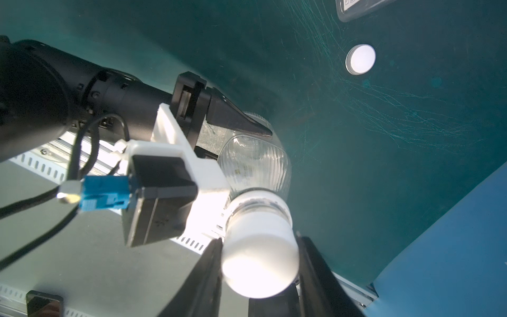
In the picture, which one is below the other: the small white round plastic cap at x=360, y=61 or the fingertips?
The fingertips appear below the small white round plastic cap at x=360, y=61 in the picture.

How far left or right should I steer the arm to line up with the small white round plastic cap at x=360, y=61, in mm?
157 millimeters right, roughly.

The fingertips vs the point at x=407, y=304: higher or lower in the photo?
In the photo, the fingertips appear higher than the point at x=407, y=304.

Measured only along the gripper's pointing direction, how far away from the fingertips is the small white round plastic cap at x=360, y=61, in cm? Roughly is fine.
Roughly 24 centimeters.

